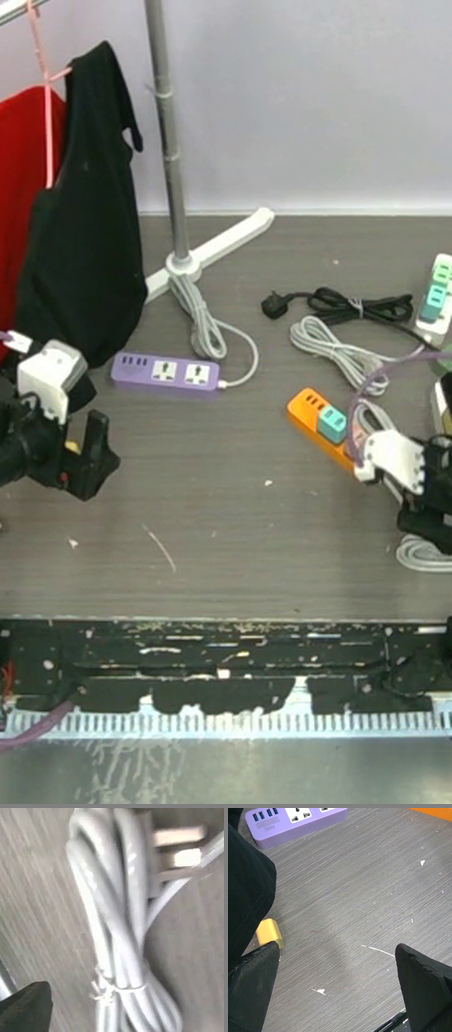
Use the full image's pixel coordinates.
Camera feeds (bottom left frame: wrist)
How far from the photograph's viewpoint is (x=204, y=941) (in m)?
0.225

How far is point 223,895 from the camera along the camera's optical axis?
20.8cm

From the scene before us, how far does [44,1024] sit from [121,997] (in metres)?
0.090

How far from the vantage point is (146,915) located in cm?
19.5

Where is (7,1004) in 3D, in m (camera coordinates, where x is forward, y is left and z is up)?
(0.122, 0.029, -0.024)

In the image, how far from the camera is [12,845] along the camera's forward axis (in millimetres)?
210

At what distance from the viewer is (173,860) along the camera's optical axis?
19.6 centimetres

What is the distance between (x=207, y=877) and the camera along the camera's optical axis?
20.4 cm

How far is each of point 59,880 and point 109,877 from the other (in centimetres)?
4.3

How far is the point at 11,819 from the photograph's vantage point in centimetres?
20.3

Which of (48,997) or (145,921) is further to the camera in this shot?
(145,921)

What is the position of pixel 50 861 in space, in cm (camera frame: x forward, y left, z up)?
(21.2, 2.9, 2.8)

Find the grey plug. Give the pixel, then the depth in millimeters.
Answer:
(148,856), 188 millimeters

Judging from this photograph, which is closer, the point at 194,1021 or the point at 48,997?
the point at 48,997

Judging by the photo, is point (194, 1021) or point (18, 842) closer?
point (18, 842)

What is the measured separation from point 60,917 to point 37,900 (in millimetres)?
15

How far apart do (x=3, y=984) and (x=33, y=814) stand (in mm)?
111

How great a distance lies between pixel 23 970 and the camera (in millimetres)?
256
